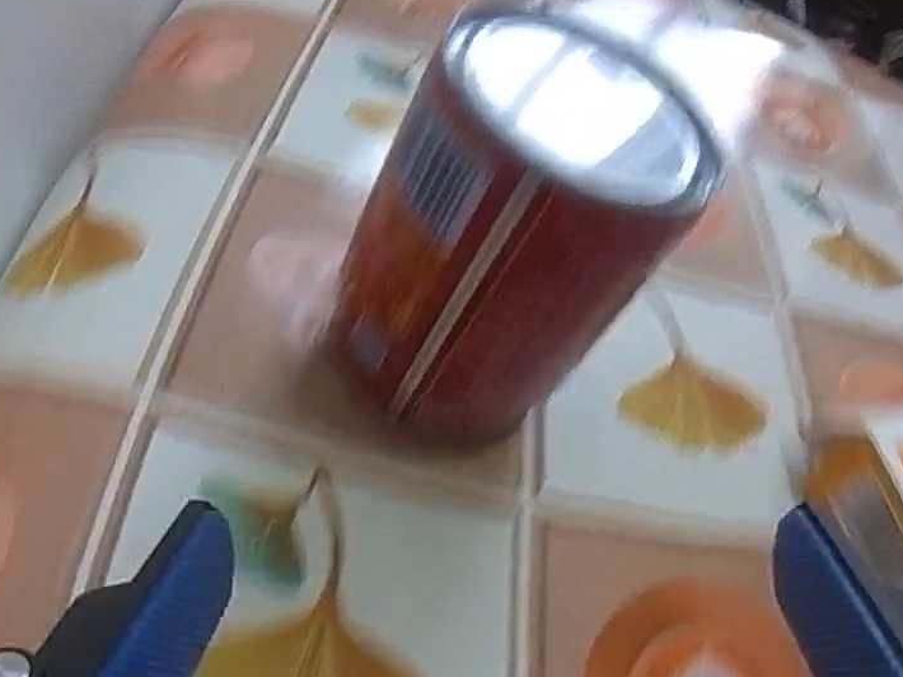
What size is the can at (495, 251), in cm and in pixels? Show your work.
Actual span ~ 11.0 cm
Edge pixels: (394, 417), (624, 43)
Apparent span = sqrt((624 - 394)**2 + (417 - 43)**2) = 439 px
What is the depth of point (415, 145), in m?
0.161
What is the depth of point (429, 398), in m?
0.193
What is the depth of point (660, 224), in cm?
15.2
